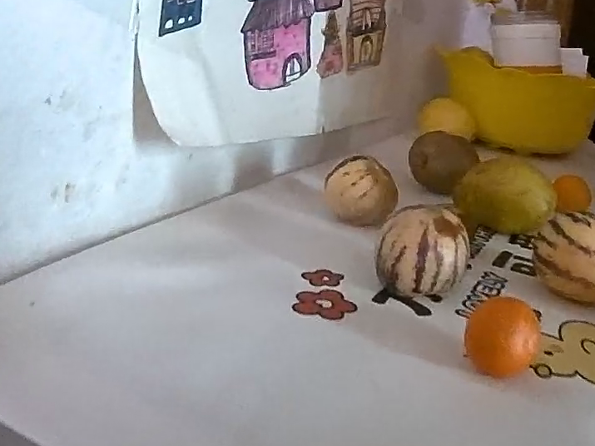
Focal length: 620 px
Would nudging the camera leftward bring the yellow bowl @ <521, 110> closer to the middle of the view?
A) yes
B) no
B
Should a rope on the lemon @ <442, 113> be pulled leftwards to centre it in the frame?
A) no
B) yes
B
In a NumPy image array indexed as img[row, col] with row 0 at the top, is the row index of the small orange @ <503, 339> larger than that of the lemon?
A) no
B) yes
B
Subtracting the camera distance of the lemon from that of the small orange @ <503, 339>, is the result positive or negative?
A) negative
B) positive
A
Pushing the lemon rightward: does that bring it nearer the image centre?
A) no
B) yes
A
